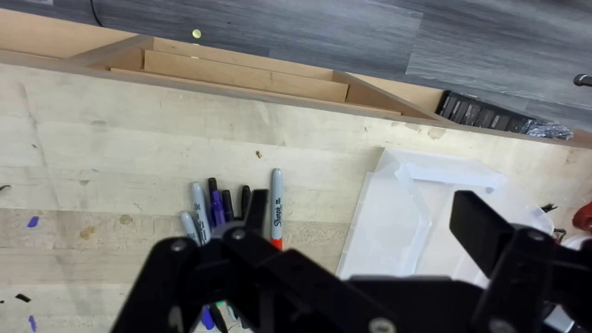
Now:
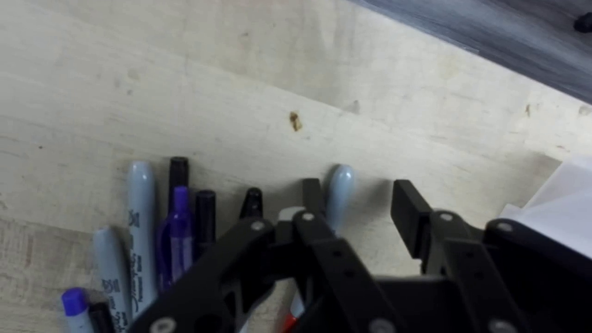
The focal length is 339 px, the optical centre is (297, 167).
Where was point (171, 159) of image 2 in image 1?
[208, 179]
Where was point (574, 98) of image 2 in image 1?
[387, 120]
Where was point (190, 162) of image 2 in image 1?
[216, 179]
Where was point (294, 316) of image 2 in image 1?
[274, 238]
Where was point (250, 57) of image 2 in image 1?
[234, 132]
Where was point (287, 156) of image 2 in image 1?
[257, 169]
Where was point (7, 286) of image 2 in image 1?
[146, 243]
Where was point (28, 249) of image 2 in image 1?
[153, 226]
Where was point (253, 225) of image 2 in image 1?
on the gripper
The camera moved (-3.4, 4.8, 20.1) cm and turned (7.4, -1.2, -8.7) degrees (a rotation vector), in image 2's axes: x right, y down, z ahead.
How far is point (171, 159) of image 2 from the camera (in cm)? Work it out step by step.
Match in image 1: (208, 179)
Lens distortion: small
Corrected for the turn = (208, 179) rotated by (-7.4, 1.2, 8.7) degrees = (211, 210)
Disparity in y = 210 - 159 = 51 px
Pixels from centre = 210 - 167 = 43 px
Depth = (focal length * move down - pixels from centre * move ahead) / disparity = (339 * 4.8 - 43 * 20.1) / 51 = (1627.2 - 864.3) / 51 = 762.9 / 51 = 15.0 cm
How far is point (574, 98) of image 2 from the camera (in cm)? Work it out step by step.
Match in image 1: (387, 120)
Lens distortion: small
Corrected for the turn = (387, 120) rotated by (-7.4, 1.2, 8.7) degrees = (397, 178)
Disparity in x = 397 - 574 = -177 px
Pixels from centre = 397 - 297 = 100 px
Depth = (focal length * move right - pixels from centre * move ahead) / disparity = (339 * (-3.4) - 100 * 20.1) / (-177) = (-1152.6 - 2010) / (-177) = -3162.6 / (-177) = 17.9 cm
